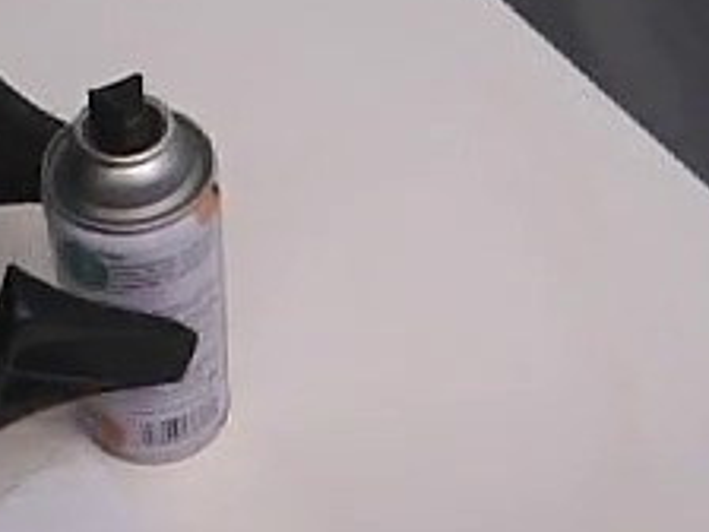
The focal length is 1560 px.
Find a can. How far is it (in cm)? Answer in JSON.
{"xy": [128, 182], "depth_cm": 49.2}
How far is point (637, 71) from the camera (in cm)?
109.1
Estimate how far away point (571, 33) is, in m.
1.125
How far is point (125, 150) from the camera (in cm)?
49.3
